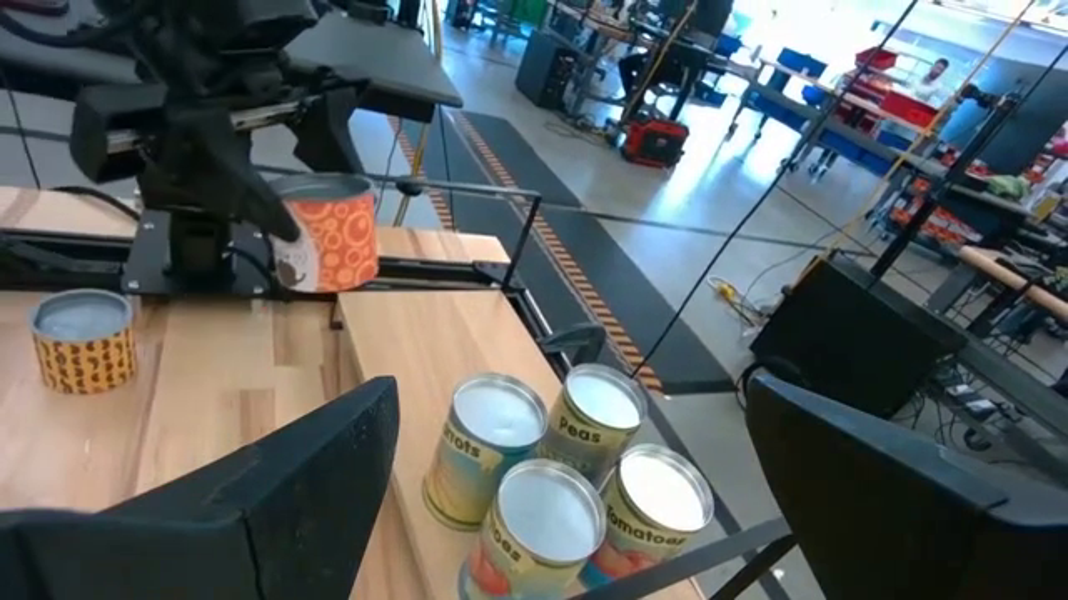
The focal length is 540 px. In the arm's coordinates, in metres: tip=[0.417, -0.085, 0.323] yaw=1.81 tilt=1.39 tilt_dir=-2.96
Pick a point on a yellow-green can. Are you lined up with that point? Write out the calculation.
Yellow-green can: at (598, 410)
Going straight down, the gripper lands: below the image
Gap right in the image ≈ 0.102 m
Gap up in the image ≈ 0.221 m
Image right, in the arm's axes = (cos(yaw), sin(yaw)) = (cos(1.81), sin(1.81)) = (-0.237, 0.972)
Image up, in the arm's axes = (-sin(yaw), cos(yaw)) = (-0.972, -0.237)
Move = gap right × image right + gap up × image up = 0.102 × (-0.237, 0.972) + 0.221 × (-0.972, -0.237) = (-0.239, 0.047) m
Goal = tip + move = (0.417, -0.085) + (-0.239, 0.047) = (0.178, -0.038) m
Distance to move = √((-0.239)² + 0.047²) = 0.244 m
Lined up (within 0.02 m)? 0.244 ≥ 0.02, so no
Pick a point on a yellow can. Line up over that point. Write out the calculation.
Yellow can: at (658, 492)
Going straight down, the gripper lands: below the image
Gap right in the image ≈ 0.140 m
Gap up in the image ≈ 0.157 m
Image right, in the arm's axes = (cos(yaw), sin(yaw)) = (cos(1.81), sin(1.81)) = (-0.237, 0.972)
Image up, in the arm's axes = (-sin(yaw), cos(yaw)) = (-0.972, -0.237)
Move = gap right × image right + gap up × image up = 0.140 × (-0.237, 0.972) + 0.157 × (-0.972, -0.237) = (-0.186, 0.099) m
Goal = tip + move = (0.417, -0.085) + (-0.186, 0.099) = (0.231, 0.014) m
Distance to move = √((-0.186)² + 0.099²) = 0.211 m
Already lined up (within 0.02 m)? 0.211 ≥ 0.02, so no
